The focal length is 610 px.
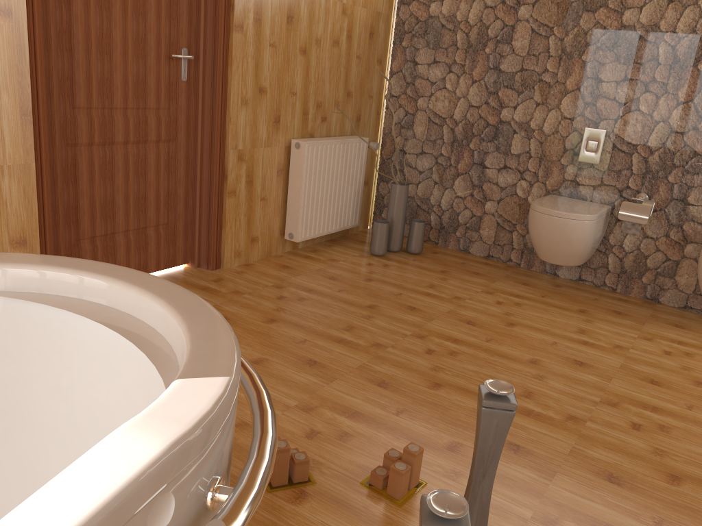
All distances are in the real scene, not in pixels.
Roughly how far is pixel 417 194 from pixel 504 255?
2.42 ft

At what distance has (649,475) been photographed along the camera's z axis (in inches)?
75.2

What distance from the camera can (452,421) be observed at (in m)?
2.10

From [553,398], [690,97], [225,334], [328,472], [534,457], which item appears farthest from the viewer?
[690,97]

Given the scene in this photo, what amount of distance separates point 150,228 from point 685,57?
293cm

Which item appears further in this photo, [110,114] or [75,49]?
[110,114]

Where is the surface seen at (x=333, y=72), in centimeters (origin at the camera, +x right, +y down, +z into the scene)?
(-11, -116, 372)

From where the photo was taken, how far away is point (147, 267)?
10.2 ft

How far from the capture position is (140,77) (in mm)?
2786

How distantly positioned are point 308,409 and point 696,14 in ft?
9.34

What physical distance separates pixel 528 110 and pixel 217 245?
2.04 m

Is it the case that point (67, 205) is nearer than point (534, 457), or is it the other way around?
point (534, 457)

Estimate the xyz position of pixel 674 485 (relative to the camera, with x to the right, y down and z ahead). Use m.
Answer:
(1.00, 0.69, 1.88)

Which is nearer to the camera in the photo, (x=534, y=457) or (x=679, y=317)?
(x=534, y=457)

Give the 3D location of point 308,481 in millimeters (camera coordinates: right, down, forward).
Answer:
(-119, 617, 1717)

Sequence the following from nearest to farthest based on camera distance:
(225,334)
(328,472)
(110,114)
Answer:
(225,334) → (328,472) → (110,114)

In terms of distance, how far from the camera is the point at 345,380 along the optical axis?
2297mm

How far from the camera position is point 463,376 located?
2.43 m

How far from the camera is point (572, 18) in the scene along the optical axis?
348 centimetres

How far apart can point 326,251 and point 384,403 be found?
1.83 m

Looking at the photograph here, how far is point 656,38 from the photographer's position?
3270 millimetres

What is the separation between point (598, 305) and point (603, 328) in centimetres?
36

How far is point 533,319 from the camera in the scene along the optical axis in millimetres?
3101
